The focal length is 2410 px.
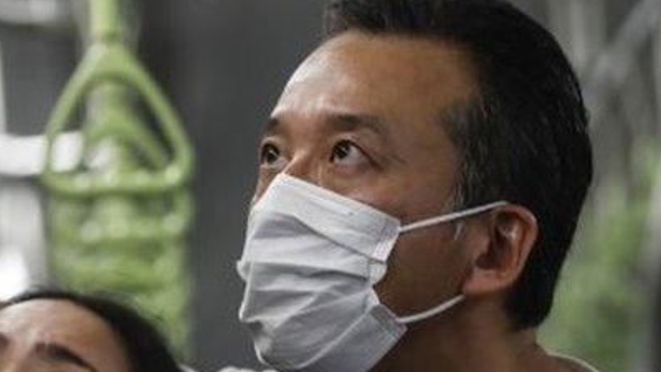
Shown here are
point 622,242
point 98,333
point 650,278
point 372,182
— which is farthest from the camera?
point 622,242

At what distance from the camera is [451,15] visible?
2.76 metres

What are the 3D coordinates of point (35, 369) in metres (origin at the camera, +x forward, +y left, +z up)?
(3.01, 0.37, -0.23)

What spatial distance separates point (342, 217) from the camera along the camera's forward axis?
8.49ft

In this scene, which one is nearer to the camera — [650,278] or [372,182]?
[372,182]

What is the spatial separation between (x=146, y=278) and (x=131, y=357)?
6.86 ft

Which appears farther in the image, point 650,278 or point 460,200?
point 650,278

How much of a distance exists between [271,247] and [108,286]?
8.75 feet

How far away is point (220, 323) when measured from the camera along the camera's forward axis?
1311cm

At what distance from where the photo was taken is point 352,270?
258 centimetres

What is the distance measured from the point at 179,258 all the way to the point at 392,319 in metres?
3.03

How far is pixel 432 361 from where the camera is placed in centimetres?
266

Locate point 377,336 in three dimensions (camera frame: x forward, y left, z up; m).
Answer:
(2.61, -0.05, -0.16)

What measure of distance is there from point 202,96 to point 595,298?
9.06ft

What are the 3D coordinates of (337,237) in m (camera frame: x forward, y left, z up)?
(2.58, -0.01, -0.05)

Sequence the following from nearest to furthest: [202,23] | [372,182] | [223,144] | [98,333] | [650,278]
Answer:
[372,182] → [98,333] → [650,278] → [202,23] → [223,144]

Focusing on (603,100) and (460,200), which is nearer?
(460,200)

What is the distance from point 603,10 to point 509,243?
19.3ft

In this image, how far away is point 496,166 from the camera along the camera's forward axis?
269cm

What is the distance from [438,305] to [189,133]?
7.05 metres

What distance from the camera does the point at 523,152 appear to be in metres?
2.72

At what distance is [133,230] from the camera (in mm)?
5027

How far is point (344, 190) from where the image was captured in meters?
2.60
